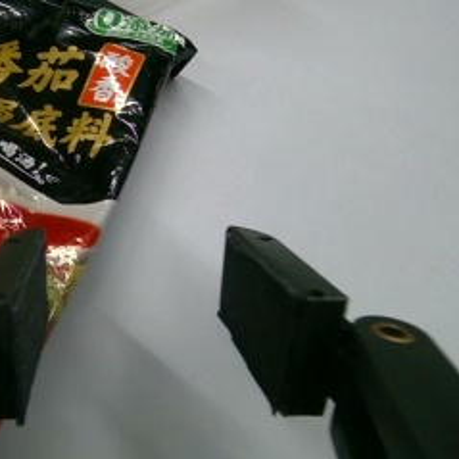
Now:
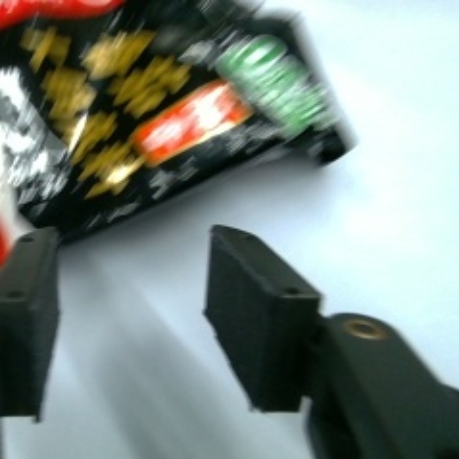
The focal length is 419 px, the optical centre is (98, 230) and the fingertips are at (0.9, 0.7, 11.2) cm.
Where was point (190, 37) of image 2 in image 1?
[51, 24]
